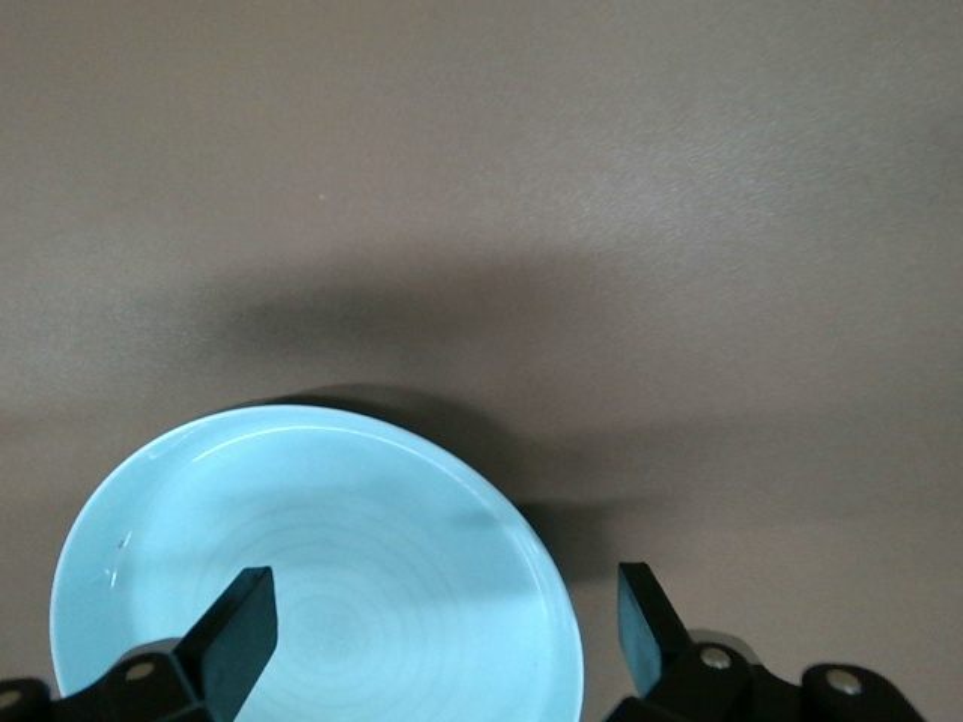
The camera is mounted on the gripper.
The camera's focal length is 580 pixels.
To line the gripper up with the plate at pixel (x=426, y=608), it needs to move 1.0cm left.
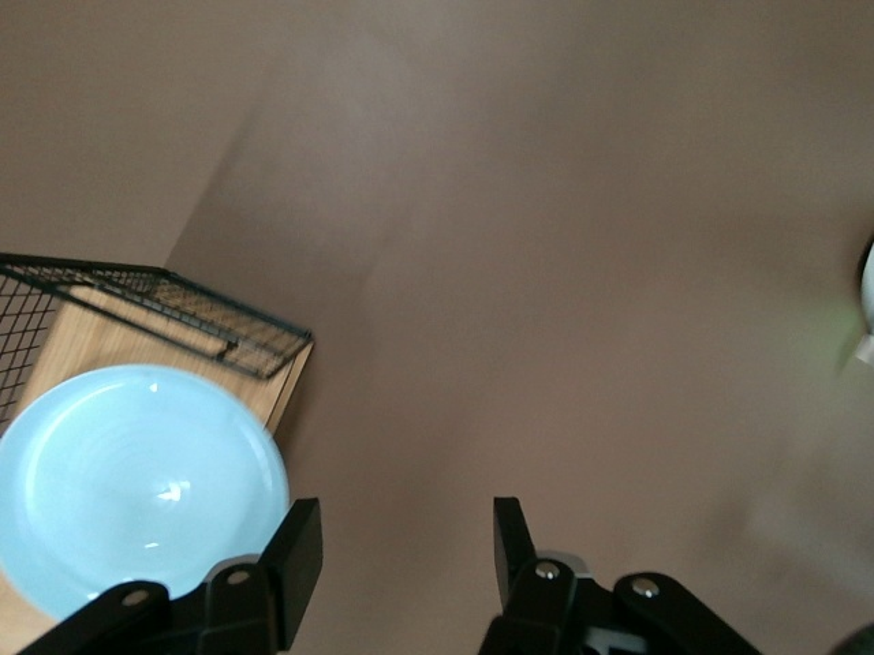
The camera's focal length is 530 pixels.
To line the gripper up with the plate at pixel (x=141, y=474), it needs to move 18.1cm left.
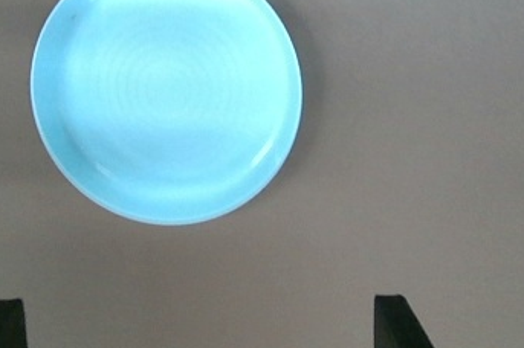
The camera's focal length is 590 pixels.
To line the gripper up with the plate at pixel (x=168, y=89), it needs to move 3.6cm left.
